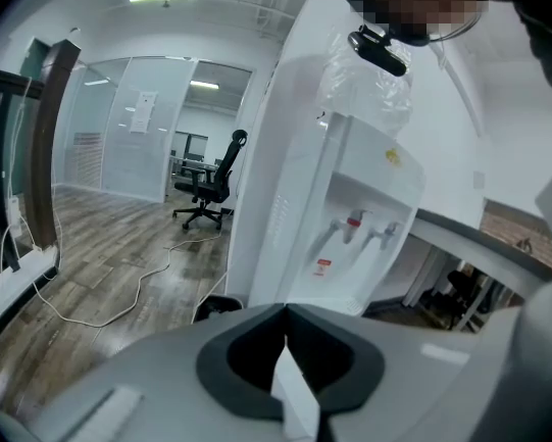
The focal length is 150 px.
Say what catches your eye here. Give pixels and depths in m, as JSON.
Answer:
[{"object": "dispenser", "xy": [359, 202], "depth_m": 0.291}]

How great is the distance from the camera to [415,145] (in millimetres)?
530

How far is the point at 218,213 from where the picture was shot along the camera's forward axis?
78.78 inches

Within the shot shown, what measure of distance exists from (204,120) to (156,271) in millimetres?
4993

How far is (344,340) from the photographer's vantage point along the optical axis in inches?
2.14

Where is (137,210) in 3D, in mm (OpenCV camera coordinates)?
(-1749, -145, 1572)

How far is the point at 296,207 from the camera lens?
0.289 metres

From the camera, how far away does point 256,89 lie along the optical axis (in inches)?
75.65

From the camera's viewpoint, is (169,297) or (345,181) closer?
(345,181)

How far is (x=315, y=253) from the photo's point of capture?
313 mm

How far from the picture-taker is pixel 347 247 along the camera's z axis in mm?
323

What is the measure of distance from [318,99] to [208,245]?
1.347 metres

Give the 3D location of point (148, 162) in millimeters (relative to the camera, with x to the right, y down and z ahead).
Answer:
(-1906, -886, 1868)

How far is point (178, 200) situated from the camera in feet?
8.014

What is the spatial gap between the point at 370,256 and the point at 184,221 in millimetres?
1903

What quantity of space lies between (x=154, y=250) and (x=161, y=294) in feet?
1.622

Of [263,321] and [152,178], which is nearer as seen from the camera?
[263,321]

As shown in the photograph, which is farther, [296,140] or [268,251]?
[268,251]
